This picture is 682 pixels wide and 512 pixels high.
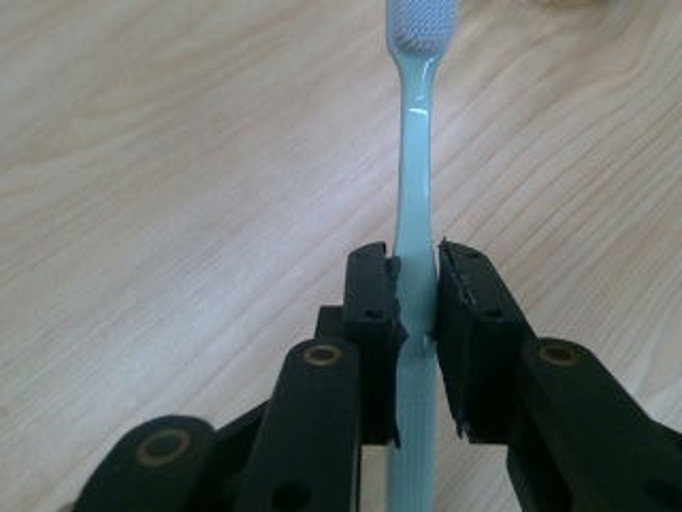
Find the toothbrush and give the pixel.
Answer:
(416, 182)

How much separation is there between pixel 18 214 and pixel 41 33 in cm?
7.6

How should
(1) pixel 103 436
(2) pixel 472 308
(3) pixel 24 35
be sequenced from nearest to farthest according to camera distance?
1. (2) pixel 472 308
2. (1) pixel 103 436
3. (3) pixel 24 35

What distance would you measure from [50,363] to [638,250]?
9.34 inches

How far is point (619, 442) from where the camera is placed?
53mm

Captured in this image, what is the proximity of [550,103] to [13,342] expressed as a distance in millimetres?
235

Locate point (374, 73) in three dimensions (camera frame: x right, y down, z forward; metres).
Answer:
(0.014, -0.077, 0.195)

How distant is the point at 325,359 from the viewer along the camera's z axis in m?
0.074

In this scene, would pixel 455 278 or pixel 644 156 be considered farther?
pixel 644 156

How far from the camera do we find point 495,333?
76 millimetres

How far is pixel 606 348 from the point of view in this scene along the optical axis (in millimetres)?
180

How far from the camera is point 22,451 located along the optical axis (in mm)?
175

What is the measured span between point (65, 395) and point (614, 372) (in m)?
0.213

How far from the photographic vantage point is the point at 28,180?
0.619 feet

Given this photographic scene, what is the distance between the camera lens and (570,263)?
0.605ft

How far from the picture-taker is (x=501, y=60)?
196 mm

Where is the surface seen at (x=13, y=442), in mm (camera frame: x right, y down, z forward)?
(-120, 69, 176)

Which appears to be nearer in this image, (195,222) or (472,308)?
(472,308)
